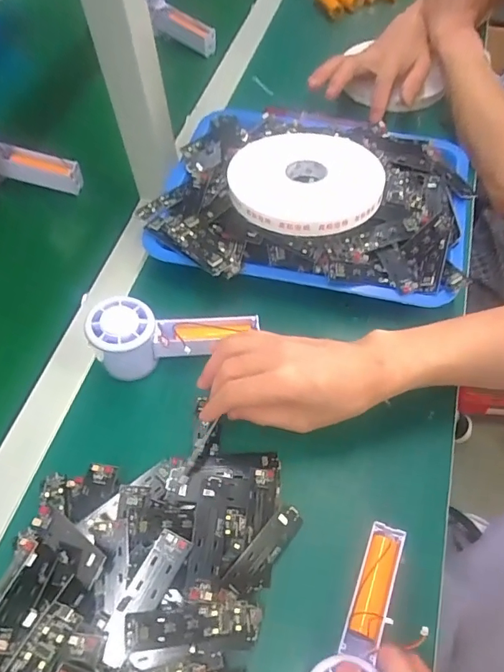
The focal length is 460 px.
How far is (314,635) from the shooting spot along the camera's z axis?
0.38m

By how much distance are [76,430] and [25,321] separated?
1.721ft

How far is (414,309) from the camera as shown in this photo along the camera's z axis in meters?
0.46

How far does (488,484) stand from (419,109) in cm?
86.0

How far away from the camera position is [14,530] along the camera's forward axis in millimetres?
373

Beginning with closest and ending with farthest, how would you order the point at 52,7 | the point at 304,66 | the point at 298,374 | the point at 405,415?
the point at 298,374 → the point at 405,415 → the point at 52,7 → the point at 304,66

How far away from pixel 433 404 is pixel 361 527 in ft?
0.44

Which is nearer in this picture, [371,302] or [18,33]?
[371,302]

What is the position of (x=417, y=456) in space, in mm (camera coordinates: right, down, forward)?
(157, 116, 412)

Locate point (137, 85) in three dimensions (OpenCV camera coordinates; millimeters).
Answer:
(-106, -234, 493)

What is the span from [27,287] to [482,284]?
2.578ft

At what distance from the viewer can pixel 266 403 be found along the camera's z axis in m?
0.35

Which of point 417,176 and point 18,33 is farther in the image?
point 18,33

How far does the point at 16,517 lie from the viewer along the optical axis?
1.242 feet

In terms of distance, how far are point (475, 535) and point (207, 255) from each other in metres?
0.42

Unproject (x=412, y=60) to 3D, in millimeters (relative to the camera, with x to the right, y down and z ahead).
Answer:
(219, -362, 662)

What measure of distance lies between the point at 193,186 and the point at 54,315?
0.50m

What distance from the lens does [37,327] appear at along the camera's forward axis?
2.918ft

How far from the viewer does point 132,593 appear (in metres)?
0.30

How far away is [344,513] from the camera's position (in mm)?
415

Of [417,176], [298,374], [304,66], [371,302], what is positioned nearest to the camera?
[298,374]

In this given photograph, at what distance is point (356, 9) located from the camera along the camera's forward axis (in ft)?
2.91

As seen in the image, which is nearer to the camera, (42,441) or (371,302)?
(42,441)
